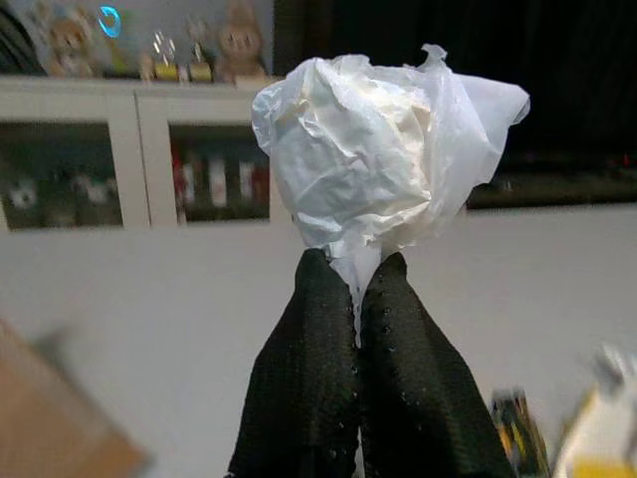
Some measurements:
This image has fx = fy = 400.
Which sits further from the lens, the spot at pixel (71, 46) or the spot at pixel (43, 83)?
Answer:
The spot at pixel (71, 46)
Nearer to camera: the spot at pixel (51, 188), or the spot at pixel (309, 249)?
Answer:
The spot at pixel (309, 249)
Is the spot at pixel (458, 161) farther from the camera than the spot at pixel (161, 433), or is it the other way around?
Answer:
The spot at pixel (161, 433)
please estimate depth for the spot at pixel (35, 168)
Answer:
88.6 centimeters
